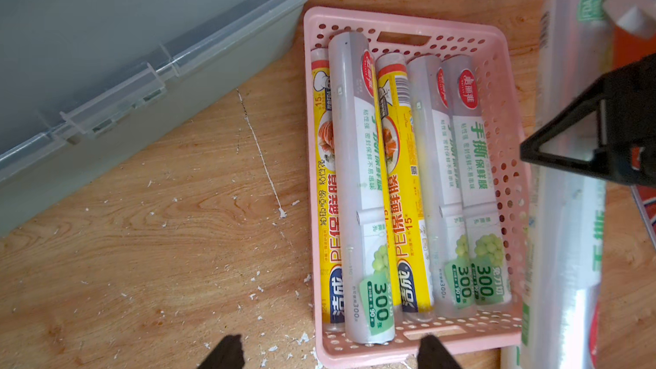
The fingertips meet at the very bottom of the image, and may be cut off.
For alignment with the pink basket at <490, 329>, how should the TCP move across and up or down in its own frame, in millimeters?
165 to the right, 166 down
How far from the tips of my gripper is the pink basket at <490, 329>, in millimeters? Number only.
271
